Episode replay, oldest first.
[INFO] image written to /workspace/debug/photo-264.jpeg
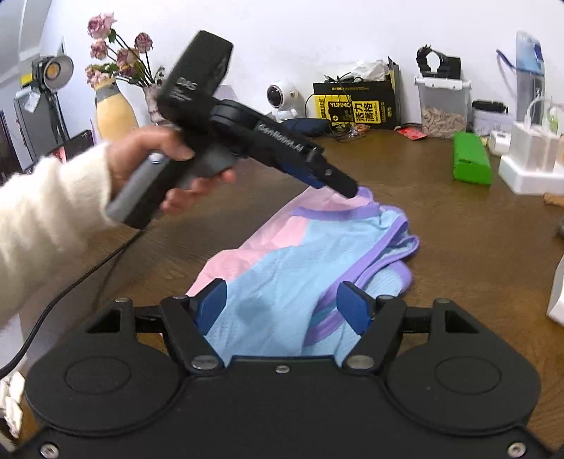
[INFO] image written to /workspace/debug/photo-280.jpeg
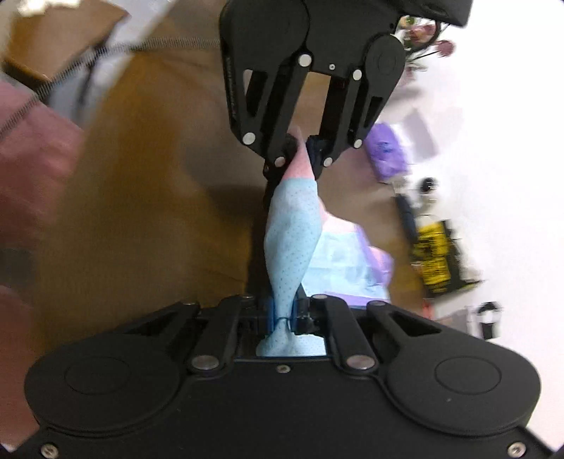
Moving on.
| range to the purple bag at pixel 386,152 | 54.8 cm |
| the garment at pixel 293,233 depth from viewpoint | 13.0 cm |
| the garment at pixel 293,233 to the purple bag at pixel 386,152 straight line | 50.4 cm |
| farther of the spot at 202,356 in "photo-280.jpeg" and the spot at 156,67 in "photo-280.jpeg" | The spot at 156,67 in "photo-280.jpeg" |
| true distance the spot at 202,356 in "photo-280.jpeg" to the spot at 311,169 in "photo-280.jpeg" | 11.8 cm |
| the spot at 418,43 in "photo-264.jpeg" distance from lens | 42.2 cm |
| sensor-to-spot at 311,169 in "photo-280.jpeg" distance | 15.0 cm |
